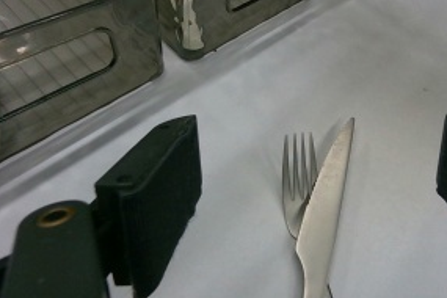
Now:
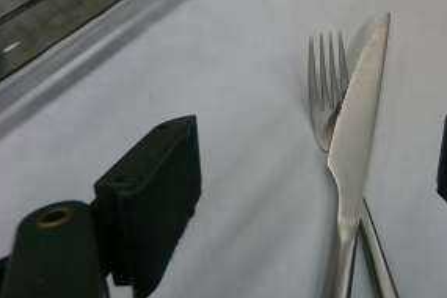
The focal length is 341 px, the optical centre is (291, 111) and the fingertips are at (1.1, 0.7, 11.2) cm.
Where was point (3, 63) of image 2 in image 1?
[12, 143]
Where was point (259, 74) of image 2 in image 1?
[239, 165]
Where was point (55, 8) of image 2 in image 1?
[69, 100]
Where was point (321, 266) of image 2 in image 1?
out of view
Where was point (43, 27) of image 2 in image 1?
[54, 114]
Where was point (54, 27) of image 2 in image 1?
[64, 114]
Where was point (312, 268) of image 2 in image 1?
out of view
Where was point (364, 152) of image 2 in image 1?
[330, 240]
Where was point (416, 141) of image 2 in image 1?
[377, 232]
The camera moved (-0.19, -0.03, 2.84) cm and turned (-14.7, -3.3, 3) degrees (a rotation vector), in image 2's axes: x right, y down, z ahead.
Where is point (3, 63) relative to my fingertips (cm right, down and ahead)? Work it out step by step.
Same point in image 1: (12, 143)
Lens distortion: small
With the camera's turn undone = (12, 143) rotated by (14.7, 3.3, -3) degrees = (42, 69)
Parallax in x = 42 - 3 = 39 px
Pixels from centre = 42 - 291 = -249 px
Depth = (focal length * move right - pixels from centre * move ahead) / parallax = (341 * (-0.19) - (-249) * 2.84) / 39 = (-64.79 - (-707.16)) / 39 = 642.37 / 39 = 16.5 cm
Right of the camera ~ -14.1 cm
Down from the camera ~ -2.3 cm
Offset = (right, down, depth) - fingertips = (-14.1, -2.3, 16.5) - (1.1, 0.7, 11.2) = (-15.2, -3.0, 5.3) cm
Between the fingers? no
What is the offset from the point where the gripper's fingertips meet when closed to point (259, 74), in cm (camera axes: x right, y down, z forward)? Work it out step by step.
Same point in image 1: (239, 165)
Lens distortion: small
With the camera's turn undone = (239, 165) rotated by (14.7, 3.3, -3) degrees = (260, 79)
Parallax in y = 79 - 74 = 5 px, too small to triangulate
Estimated depth ~ 18.7 cm
Right of the camera = (x - centre x) * depth / focal length = (259 - 291) * 18.7 / 341 = -1.8 cm
Down from the camera = (y - centre y) * depth / focal length = (74 - 111) * 18.7 / 341 = -2.0 cm
Offset = (right, down, depth) - fingertips = (-1.8, -2.0, 18.7) - (1.1, 0.7, 11.2) = (-2.9, -2.7, 7.5) cm
Between the fingers? no
